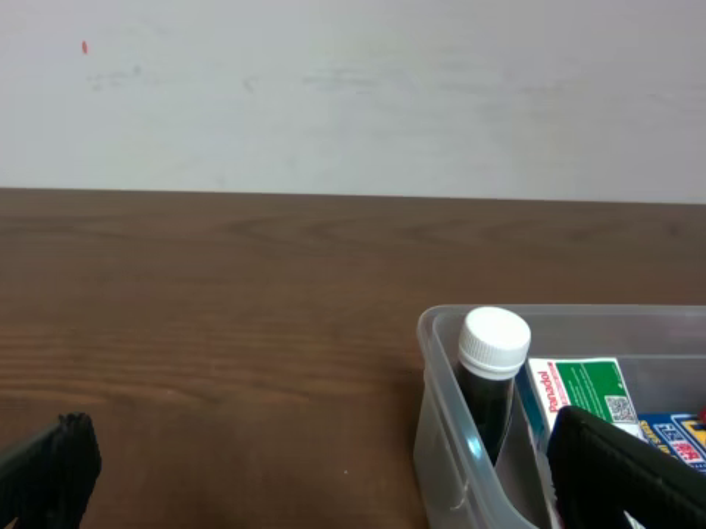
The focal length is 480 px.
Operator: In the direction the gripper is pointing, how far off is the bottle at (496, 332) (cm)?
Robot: Approx. 10.6 cm.
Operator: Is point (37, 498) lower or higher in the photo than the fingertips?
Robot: Point (37, 498) is lower in the photo.
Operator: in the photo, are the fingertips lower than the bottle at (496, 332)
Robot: Yes.
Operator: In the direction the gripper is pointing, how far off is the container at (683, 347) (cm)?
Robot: Approx. 15.3 cm.
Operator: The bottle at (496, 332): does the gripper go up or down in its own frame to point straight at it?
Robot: To aim directly at the bottle at (496, 332), the end effector must shift, in its own frame, down.
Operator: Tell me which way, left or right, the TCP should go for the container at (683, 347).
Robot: Easy: right.
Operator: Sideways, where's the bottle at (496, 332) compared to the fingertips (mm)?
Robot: Approximately 82 mm to the right.
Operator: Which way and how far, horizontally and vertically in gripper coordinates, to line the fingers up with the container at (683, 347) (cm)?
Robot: It's 21.4 cm to the right and 9.0 cm down.
